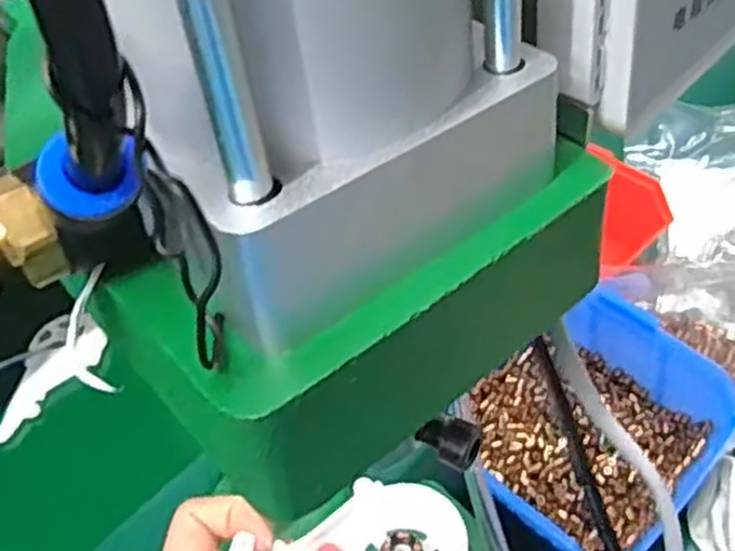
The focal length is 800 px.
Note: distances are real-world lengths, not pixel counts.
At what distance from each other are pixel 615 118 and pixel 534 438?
0.288 metres

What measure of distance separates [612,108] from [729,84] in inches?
23.76

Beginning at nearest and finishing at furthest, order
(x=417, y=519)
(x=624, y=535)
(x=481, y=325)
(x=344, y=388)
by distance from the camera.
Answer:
(x=344, y=388) → (x=481, y=325) → (x=417, y=519) → (x=624, y=535)

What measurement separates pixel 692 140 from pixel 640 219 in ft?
0.534

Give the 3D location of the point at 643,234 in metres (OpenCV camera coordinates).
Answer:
(0.191, -0.028, 0.530)

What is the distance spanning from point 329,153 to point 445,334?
0.044 metres

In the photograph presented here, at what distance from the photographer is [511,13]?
0.470 feet

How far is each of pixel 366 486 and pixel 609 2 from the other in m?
0.205

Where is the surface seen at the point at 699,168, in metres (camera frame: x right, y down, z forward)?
(0.271, -0.087, 0.615)

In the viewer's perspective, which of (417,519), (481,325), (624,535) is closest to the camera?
(481,325)

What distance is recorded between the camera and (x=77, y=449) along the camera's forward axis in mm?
548

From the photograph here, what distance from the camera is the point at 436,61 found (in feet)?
0.442

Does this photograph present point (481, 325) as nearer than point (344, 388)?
No

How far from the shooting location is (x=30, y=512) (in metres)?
0.540

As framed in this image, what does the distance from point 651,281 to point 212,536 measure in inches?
10.79

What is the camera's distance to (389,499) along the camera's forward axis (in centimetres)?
30.4

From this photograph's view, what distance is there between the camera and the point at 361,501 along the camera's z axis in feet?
0.995

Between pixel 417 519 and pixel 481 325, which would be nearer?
pixel 481 325

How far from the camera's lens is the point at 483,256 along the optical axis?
0.153 m

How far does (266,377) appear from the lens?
0.140 m

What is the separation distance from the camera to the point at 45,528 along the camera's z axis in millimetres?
540

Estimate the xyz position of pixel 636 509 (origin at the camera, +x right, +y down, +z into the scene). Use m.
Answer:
(0.133, 0.114, 0.388)
